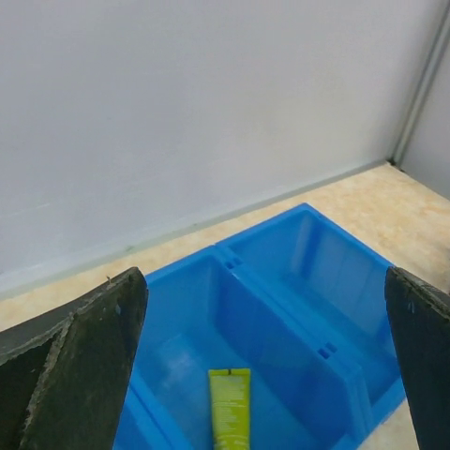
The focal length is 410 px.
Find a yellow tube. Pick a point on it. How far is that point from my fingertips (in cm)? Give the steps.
Where the fingertips would meet: pixel (265, 277), depth ≈ 14.9 cm
Yellow tube: pixel (230, 380), depth ≈ 43.6 cm
Ahead = object depth − fingertip depth = 43.6 − 14.9 = 28.7 cm
Right of the fingertips ≈ -3.8 cm
Down from the fingertips ≈ 14.8 cm
Distance = √(ahead² + right² + down²) = √(28.7² + (-3.8)² + 14.8²) = 32.5 cm
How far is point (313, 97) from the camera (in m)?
0.70
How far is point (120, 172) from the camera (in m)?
0.55
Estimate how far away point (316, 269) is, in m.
0.56
